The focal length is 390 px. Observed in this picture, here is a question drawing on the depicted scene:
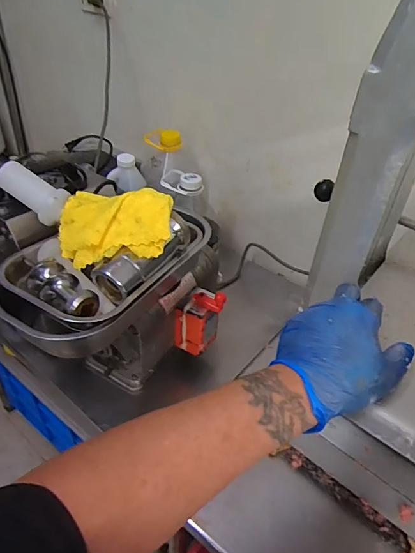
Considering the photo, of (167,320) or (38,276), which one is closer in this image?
(38,276)

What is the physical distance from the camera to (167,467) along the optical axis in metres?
0.30

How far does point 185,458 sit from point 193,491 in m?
0.03

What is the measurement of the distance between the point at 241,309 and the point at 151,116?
1.972ft

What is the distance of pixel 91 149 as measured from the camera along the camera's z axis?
3.988 feet

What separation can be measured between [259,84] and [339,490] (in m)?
0.86

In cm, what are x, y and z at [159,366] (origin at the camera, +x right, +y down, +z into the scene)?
(-10.5, 19.4, 85.6)

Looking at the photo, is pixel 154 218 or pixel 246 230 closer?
pixel 154 218

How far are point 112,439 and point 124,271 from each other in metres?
0.31

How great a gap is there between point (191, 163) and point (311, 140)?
13.88 inches

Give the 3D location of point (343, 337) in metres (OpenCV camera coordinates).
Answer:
(0.118, 0.053, 0.343)

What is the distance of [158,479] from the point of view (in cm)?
29.4

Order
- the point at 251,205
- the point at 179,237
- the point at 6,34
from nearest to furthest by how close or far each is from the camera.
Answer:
the point at 179,237 < the point at 251,205 < the point at 6,34

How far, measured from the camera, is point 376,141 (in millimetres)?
395

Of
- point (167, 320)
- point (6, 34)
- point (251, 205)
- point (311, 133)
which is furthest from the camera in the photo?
point (6, 34)

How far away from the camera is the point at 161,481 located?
0.966 feet

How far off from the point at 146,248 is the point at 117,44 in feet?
2.35

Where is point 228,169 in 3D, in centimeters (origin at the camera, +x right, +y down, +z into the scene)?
(5.7, -28.7, 106.0)

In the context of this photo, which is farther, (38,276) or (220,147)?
(220,147)

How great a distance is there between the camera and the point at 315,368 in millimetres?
327

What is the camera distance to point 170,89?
106.3cm

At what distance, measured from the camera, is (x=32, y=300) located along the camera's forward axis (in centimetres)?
54.7

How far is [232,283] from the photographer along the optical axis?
105.3cm
